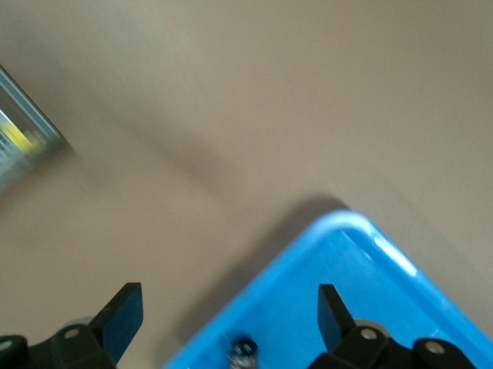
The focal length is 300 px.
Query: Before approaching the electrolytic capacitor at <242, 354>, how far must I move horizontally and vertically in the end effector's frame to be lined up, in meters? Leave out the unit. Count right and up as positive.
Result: 0.004, -0.107
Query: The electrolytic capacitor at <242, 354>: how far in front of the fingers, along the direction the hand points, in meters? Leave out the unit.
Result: 0.111
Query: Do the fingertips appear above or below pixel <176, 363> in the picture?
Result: Above
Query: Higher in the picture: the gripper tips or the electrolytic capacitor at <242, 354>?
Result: The gripper tips
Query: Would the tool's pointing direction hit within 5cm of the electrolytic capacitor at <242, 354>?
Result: No
